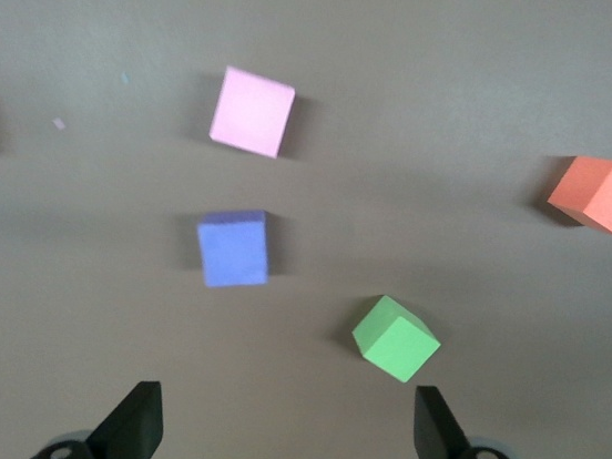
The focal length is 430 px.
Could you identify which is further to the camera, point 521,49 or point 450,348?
point 450,348

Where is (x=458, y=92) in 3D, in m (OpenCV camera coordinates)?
(0.160, -0.144, 0.451)

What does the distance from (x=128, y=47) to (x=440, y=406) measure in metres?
0.42

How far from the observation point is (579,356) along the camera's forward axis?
0.54 metres

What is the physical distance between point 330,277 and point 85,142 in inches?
11.45

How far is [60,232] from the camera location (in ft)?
1.49

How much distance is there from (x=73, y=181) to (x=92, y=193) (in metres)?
0.02

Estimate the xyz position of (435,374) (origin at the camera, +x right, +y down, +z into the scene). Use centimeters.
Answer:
(16.3, 18.2, 53.0)

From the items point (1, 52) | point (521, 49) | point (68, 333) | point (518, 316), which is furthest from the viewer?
point (518, 316)

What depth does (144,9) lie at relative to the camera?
411 mm

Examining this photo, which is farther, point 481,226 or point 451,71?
point 481,226

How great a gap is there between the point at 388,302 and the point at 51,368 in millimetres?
391

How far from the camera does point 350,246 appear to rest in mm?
482

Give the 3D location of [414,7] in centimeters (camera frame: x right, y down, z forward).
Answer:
(10.7, -22.0, 42.8)

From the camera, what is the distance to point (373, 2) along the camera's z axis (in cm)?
42.5

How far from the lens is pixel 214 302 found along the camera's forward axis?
19.07 inches

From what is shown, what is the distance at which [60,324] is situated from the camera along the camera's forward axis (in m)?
0.48

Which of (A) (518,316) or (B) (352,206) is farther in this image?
(A) (518,316)

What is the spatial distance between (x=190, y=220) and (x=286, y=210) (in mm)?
103

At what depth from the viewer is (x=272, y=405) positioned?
522 millimetres

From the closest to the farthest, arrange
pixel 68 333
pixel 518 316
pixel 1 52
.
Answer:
pixel 1 52 → pixel 68 333 → pixel 518 316

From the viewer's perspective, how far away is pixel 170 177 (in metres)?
0.45

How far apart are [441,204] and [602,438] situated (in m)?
0.42
